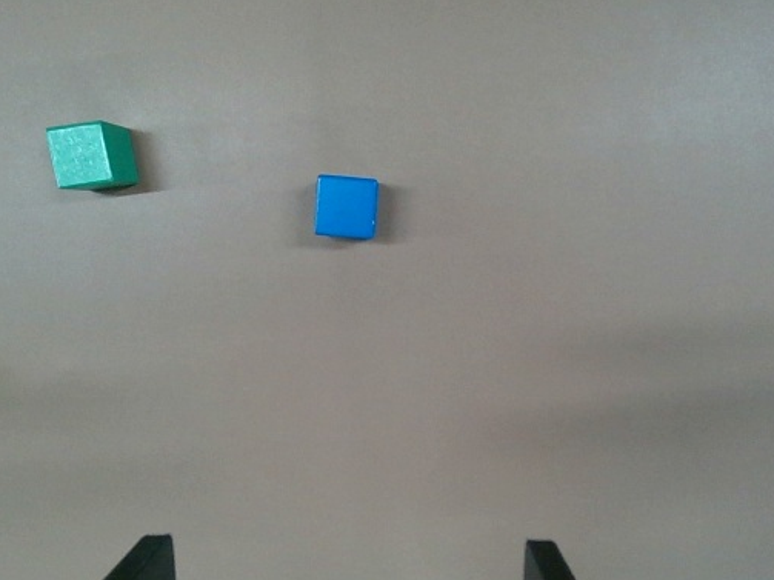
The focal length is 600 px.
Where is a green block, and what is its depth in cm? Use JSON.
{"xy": [91, 154], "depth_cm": 49.1}
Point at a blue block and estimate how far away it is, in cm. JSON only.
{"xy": [345, 197], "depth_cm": 48.8}
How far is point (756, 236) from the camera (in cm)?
54.1
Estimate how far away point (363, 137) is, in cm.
53.0
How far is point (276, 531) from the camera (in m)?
0.61
